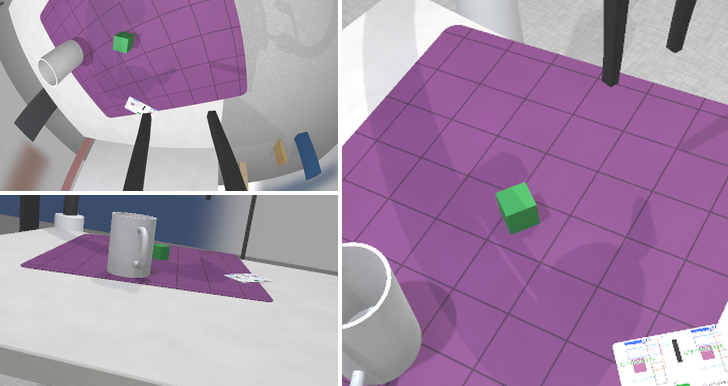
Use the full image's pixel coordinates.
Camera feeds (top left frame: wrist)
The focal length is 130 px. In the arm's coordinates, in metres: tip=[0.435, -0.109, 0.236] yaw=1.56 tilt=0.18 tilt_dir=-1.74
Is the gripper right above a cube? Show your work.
Cube: at (123, 41)
Where the gripper would land: (186, 59)
Offset right in the image ~ -0.109 m
Offset up in the image ~ 0.046 m
Image right, in the arm's axes = (cos(yaw), sin(yaw)) = (cos(1.56), sin(1.56)) = (0.011, 1.000)
Image up, in the arm's axes = (-sin(yaw), cos(yaw)) = (-1.000, 0.011)
Move = offset right * image right + offset up * image up = -0.109 * (0.011, 1.000) + 0.046 * (-1.000, 0.011) = (-0.047, -0.108) m
New position = tip + move = (0.435, -0.109) + (-0.047, -0.108) = (0.388, -0.217) m
Distance to move = sqrt((-0.047)**2 + (-0.108)**2) = 0.118 m
Lined up (within 0.02 m)? 0.118 >= 0.02, so no
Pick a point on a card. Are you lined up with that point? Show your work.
Card: at (139, 107)
Where the gripper would land: (186, 59)
Offset right in the image ~ -0.118 m
Offset up in the image ~ -0.145 m
Image right, in the arm's axes = (cos(yaw), sin(yaw)) = (cos(1.56), sin(1.56)) = (0.011, 1.000)
Image up, in the arm's axes = (-sin(yaw), cos(yaw)) = (-1.000, 0.011)
Move = offset right * image right + offset up * image up = -0.118 * (0.011, 1.000) + (-0.145) * (-1.000, 0.011) = (0.144, -0.120) m
New position = tip + move = (0.435, -0.109) + (0.144, -0.120) = (0.579, -0.229) m
Distance to move = sqrt(0.144**2 + (-0.120)**2) = 0.187 m
Lined up (within 0.02 m)? 0.187 >= 0.02, so no
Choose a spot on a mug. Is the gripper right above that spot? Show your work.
Mug: at (60, 62)
Where the gripper would land: (186, 59)
Offset right in the image ~ -0.245 m
Offset up in the image ~ 0.034 m (measured parallel to the ground, though from here the point appears below the landing spot)
Image right, in the arm's axes = (cos(yaw), sin(yaw)) = (cos(1.56), sin(1.56)) = (0.011, 1.000)
Image up, in the arm's axes = (-sin(yaw), cos(yaw)) = (-1.000, 0.011)
Move = offset right * image right + offset up * image up = -0.245 * (0.011, 1.000) + 0.034 * (-1.000, 0.011) = (-0.037, -0.245) m
New position = tip + move = (0.435, -0.109) + (-0.037, -0.245) = (0.398, -0.354) m
Distance to move = sqrt((-0.037)**2 + (-0.245)**2) = 0.248 m
Lined up (within 0.02 m)? 0.248 >= 0.02, so no
